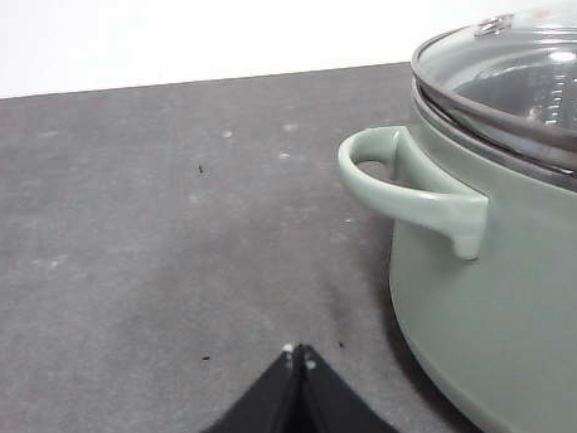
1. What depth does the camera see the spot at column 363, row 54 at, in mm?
772mm
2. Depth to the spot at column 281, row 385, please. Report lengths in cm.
10.6cm
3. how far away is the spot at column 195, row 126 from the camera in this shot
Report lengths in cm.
61.5cm
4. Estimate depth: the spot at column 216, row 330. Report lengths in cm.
32.3cm
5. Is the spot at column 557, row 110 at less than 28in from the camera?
Yes
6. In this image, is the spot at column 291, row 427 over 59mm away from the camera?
Yes
